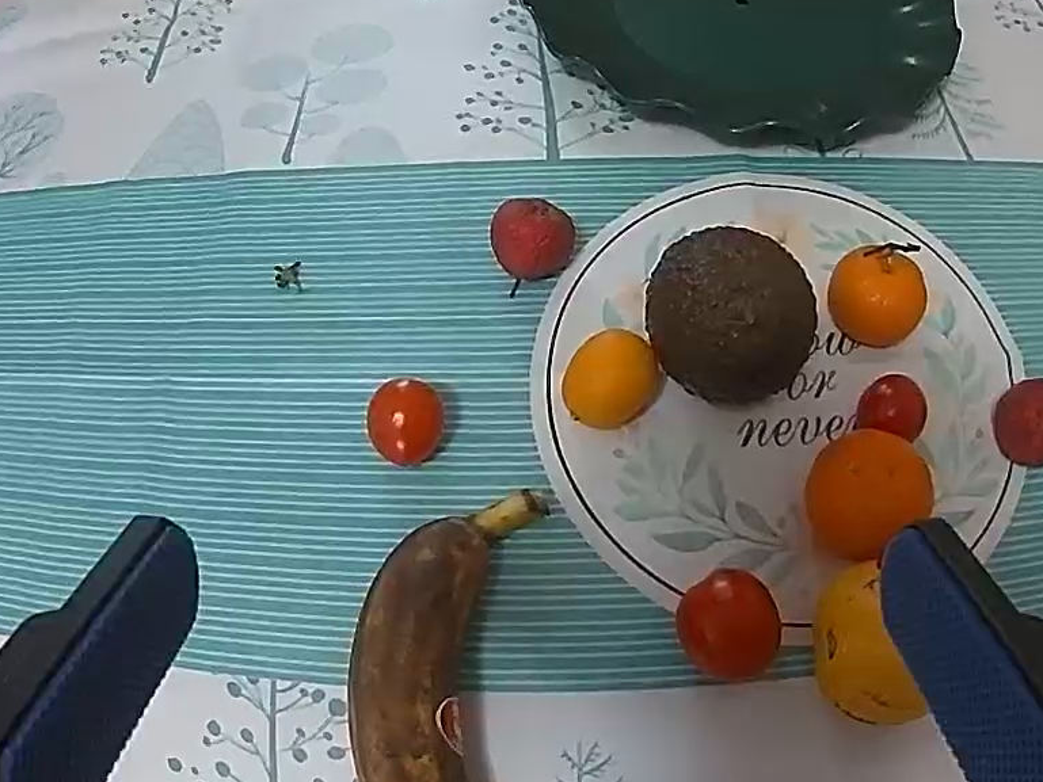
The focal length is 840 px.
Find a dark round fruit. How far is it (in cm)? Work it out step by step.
Pixel: (734, 312)
Opposite edges: (731, 227), (731, 404)
Span in pixels = 404 - 227 = 177 px
Actual span ≈ 6.2 cm
Depth = focal length * actual span / span in pixels = 840 * 6.2 / 177 = 29.4 cm
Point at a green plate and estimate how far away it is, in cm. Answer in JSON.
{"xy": [734, 7], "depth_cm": 42.9}
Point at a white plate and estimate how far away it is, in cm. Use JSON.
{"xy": [696, 489], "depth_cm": 29.1}
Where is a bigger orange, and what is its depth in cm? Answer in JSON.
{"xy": [870, 484], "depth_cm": 25.2}
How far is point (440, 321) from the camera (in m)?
0.34
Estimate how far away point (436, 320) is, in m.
0.34
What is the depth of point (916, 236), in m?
0.35
